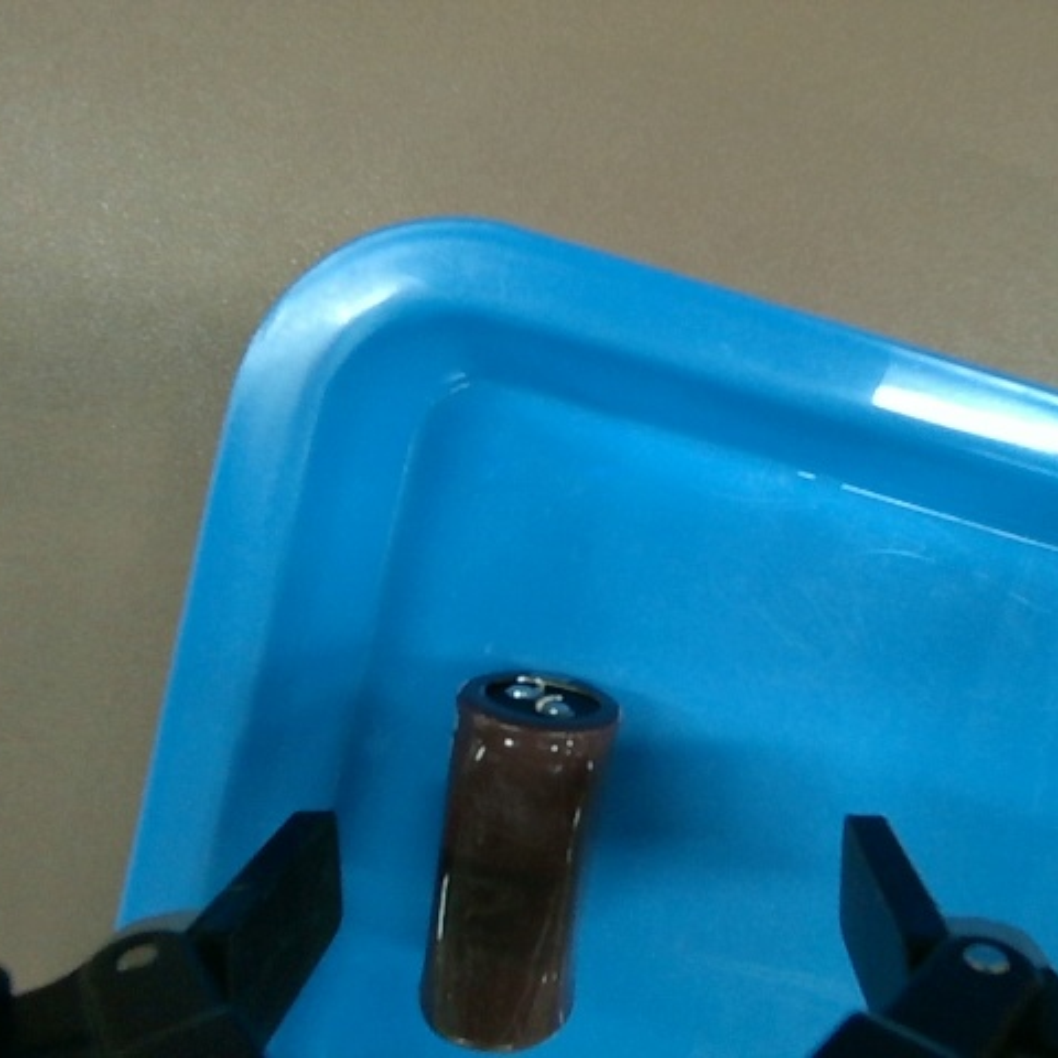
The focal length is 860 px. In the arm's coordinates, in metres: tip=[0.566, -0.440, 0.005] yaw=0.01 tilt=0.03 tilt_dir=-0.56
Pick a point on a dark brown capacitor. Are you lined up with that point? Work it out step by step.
Dark brown capacitor: at (519, 860)
Where the gripper would land: (590, 861)
Offset right in the image ≈ -0.011 m
Offset up in the image ≈ 0.010 m
Image right, in the arm's axes = (cos(yaw), sin(yaw)) = (cos(0.01), sin(0.01)) = (1.000, 0.010)
Image up, in the arm's axes = (-sin(yaw), cos(yaw)) = (-0.010, 1.000)
Move = offset right * image right + offset up * image up = -0.011 * (1.000, 0.010) + 0.010 * (-0.010, 1.000) = (-0.011, 0.010) m
Goal = tip + move = (0.566, -0.440) + (-0.011, 0.010) = (0.555, -0.430) m
Length of the move = sqrt((-0.011)^2 + 0.010^2) = 0.015 m
Lined up (within 0.02 m)? 0.015 < 0.02, so yes
